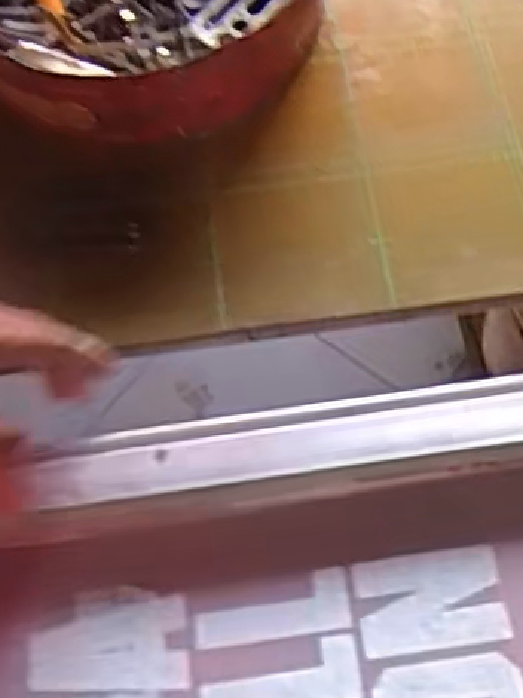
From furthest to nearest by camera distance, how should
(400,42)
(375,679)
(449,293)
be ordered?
1. (400,42)
2. (449,293)
3. (375,679)

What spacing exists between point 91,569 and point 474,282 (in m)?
0.267

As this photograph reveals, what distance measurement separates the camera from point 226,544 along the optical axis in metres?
0.538

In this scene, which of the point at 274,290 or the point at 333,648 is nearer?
the point at 333,648

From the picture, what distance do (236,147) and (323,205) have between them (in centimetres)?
7.2

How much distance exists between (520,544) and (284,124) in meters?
0.301

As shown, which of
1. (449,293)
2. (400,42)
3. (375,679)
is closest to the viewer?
(375,679)

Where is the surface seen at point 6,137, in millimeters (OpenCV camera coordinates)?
(-166, -138, 637)

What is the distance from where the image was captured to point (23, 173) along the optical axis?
62.8 centimetres

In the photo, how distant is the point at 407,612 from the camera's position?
51.8 cm

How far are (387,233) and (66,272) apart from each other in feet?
0.650

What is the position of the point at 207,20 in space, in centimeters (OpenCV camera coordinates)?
(-3.7, -22.2, 64.3)

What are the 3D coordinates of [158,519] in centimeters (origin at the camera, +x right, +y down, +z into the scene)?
(-5.4, 8.7, 54.5)

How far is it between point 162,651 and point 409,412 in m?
0.170

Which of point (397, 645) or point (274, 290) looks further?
point (274, 290)

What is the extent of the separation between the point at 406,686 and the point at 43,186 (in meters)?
0.355

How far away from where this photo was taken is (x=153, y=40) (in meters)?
0.631

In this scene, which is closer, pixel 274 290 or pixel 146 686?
pixel 146 686

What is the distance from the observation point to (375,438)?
529 millimetres

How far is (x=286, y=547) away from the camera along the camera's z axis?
21.11 inches

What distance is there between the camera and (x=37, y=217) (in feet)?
2.033

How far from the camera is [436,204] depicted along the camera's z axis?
0.617m

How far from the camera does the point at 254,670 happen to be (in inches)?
20.29
